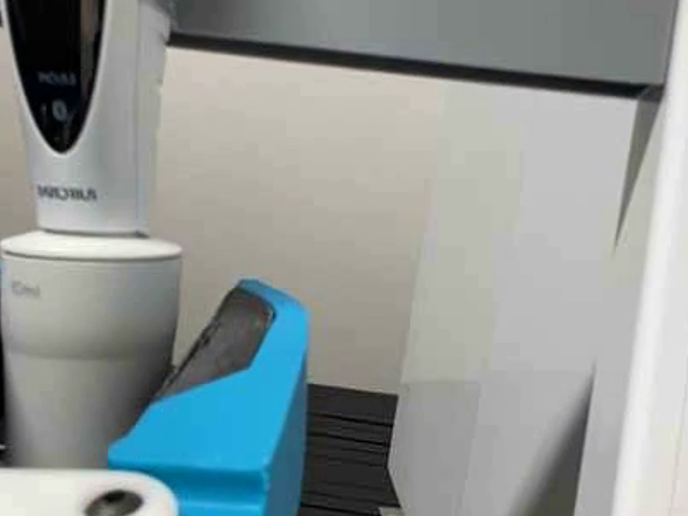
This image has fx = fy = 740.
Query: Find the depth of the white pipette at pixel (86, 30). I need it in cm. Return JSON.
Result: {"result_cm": 11}
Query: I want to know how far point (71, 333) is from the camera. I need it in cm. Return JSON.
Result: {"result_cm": 11}
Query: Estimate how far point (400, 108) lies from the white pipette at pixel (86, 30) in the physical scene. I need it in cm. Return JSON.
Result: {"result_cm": 74}
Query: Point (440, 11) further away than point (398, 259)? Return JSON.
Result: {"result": false}
